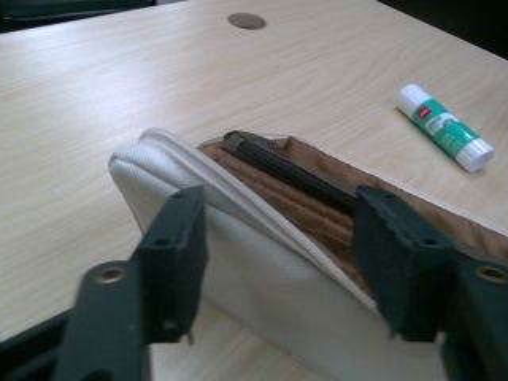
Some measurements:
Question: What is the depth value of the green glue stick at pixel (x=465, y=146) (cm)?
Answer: 28.1 centimetres

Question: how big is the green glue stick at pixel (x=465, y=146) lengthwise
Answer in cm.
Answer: 9.8 centimetres

